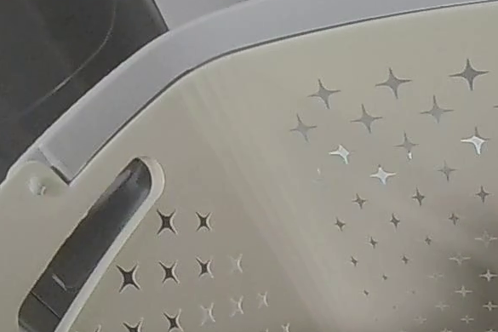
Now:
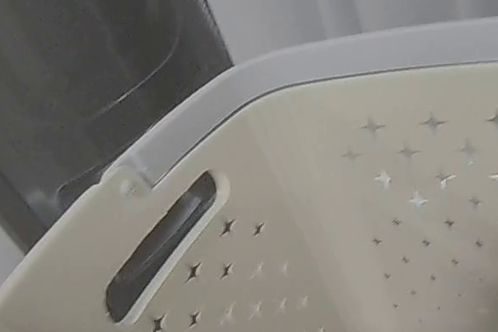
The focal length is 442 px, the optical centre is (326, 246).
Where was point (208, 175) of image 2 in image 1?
[137, 164]
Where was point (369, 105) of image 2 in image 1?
[318, 69]
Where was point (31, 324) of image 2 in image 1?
out of view
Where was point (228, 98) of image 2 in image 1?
[154, 73]
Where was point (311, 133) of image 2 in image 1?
[254, 106]
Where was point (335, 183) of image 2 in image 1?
[287, 162]
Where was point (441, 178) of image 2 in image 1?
[406, 147]
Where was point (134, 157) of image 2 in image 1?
[44, 148]
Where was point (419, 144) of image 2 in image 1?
[377, 109]
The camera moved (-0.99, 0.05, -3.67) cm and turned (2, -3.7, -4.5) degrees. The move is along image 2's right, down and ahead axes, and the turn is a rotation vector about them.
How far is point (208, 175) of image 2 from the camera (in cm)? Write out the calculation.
Match in image 1: (137, 164)
Lens distortion: too large to triangulate
Depth by eye ~ 27.3 cm
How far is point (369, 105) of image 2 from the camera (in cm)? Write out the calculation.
Match in image 1: (318, 69)
Lens distortion: too large to triangulate
Depth by eye ~ 27.3 cm
